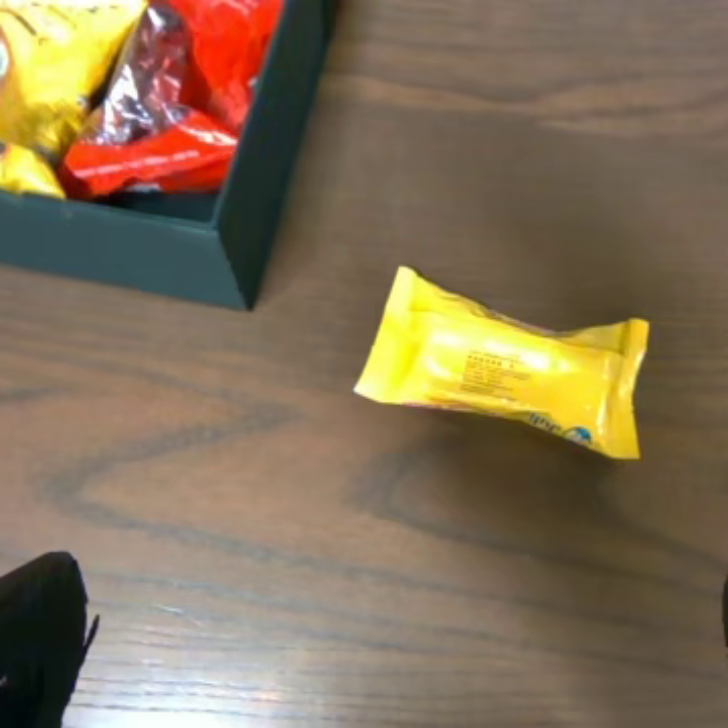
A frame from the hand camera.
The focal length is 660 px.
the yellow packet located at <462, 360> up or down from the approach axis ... Down
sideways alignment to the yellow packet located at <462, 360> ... Right 0.029 m
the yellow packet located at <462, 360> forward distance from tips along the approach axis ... 0.200 m
